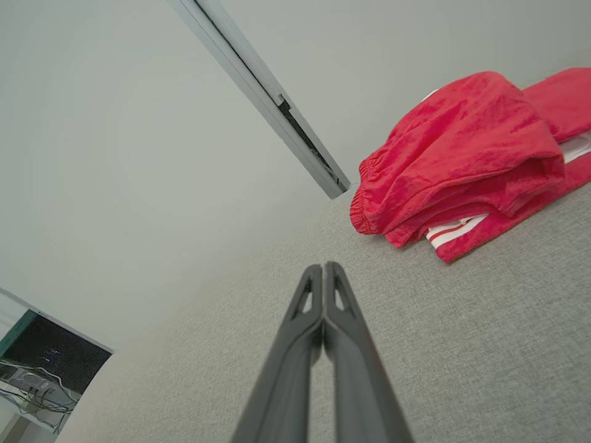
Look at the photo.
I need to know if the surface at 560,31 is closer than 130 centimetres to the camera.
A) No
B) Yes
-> B) Yes
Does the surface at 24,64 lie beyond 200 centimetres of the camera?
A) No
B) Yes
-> A) No
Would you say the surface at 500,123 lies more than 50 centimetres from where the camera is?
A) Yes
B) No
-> B) No
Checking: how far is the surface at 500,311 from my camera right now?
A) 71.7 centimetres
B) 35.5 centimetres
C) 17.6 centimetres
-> C) 17.6 centimetres
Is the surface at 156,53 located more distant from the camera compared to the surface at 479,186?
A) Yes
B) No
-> A) Yes
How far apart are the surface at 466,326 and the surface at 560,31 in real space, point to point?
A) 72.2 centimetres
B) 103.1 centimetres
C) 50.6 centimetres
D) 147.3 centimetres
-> A) 72.2 centimetres
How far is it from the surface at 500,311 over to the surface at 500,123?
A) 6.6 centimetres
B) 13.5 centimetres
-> B) 13.5 centimetres
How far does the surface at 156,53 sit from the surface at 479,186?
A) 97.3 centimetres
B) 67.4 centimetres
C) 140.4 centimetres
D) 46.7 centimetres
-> B) 67.4 centimetres
